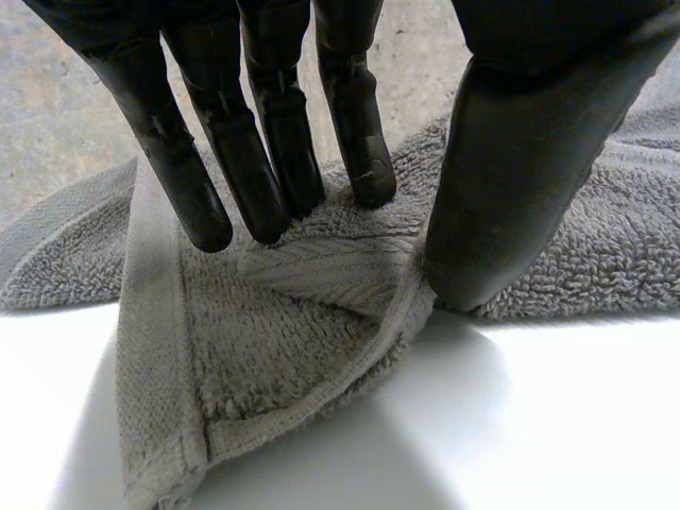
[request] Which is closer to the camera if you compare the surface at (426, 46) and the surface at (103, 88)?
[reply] the surface at (103, 88)
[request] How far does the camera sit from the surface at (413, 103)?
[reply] 0.604 metres
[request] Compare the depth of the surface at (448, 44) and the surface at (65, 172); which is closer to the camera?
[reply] the surface at (65, 172)
